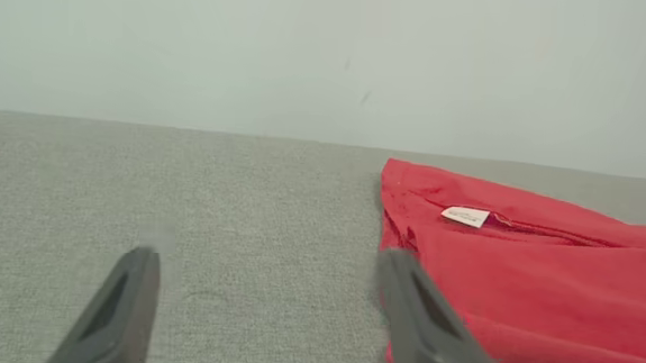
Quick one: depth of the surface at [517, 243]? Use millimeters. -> about 336 mm
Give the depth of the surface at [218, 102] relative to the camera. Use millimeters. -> about 662 mm
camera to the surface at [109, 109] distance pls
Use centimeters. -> about 63.4 cm
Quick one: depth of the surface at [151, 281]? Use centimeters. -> about 9.6 cm
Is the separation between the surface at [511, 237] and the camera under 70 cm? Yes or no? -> yes
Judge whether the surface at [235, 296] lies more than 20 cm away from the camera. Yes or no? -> yes
